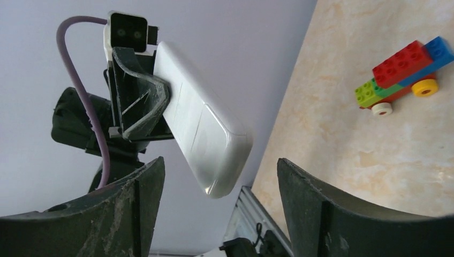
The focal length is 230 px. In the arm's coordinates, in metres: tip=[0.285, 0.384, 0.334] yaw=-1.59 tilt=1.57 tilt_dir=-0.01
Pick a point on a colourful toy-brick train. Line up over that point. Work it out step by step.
Colourful toy-brick train: pixel (404, 74)
Spot straight below the gripper: (220, 161)
Error right in the picture ≈ 0.046 m
Error up in the picture ≈ 0.180 m
Picture right, in the arm's axes = (cos(yaw), sin(yaw)) = (cos(-1.59), sin(-1.59)) = (-0.019, -1.000)
Picture up, in the arm's axes = (-sin(yaw), cos(yaw)) = (1.000, -0.019)
Move = error right · picture right + error up · picture up = 0.046 · (-0.019, -1.000) + 0.180 · (1.000, -0.019) = (0.179, -0.049) m
Goal = tip + move = (0.285, 0.384) + (0.179, -0.049) = (0.464, 0.335) m
Distance to move = √(0.179² + (-0.049)²) = 0.186 m
Lined up already (within 0.02 m)? 0.186 ≥ 0.02, so no
